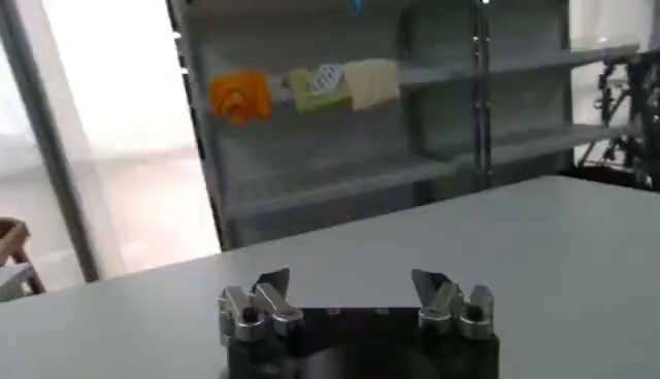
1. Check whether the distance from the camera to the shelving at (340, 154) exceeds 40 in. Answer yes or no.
yes
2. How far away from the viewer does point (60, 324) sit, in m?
0.461
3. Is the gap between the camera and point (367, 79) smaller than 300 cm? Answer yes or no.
yes
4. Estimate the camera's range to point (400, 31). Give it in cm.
154.8
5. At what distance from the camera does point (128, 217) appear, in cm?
163.6
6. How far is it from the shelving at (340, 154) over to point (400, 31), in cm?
62.7
